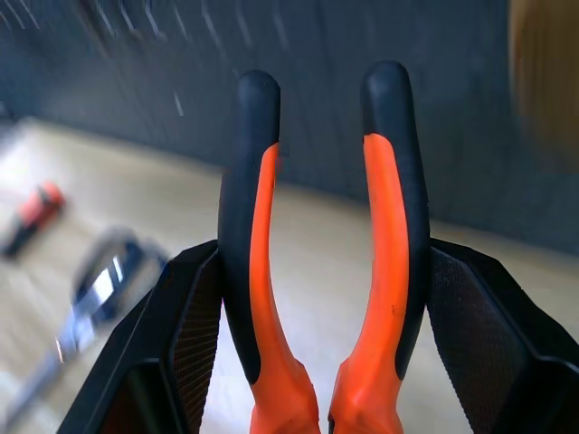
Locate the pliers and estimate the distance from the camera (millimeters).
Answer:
(387,244), 86 millimeters

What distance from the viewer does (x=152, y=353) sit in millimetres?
58

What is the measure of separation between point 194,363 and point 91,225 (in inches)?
13.59

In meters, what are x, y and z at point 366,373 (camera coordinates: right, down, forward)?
(0.019, 0.036, 0.081)

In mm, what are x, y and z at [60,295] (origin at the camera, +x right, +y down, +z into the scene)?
(-203, 72, 319)

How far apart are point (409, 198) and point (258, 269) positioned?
1.59 inches

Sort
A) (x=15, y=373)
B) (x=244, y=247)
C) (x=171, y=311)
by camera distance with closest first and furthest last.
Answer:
(x=171, y=311) < (x=244, y=247) < (x=15, y=373)

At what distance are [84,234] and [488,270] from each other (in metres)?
0.375

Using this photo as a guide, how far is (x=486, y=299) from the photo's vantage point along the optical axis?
0.217 feet

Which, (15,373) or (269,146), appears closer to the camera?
(269,146)

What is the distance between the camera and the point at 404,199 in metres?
0.086

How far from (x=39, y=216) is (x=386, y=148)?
418 millimetres

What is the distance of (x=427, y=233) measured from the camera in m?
0.087

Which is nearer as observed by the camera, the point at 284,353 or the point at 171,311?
the point at 171,311

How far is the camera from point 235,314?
8.4cm

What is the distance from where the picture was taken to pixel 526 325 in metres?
0.060

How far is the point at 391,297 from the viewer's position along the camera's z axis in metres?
0.083

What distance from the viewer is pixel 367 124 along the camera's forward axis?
98 millimetres
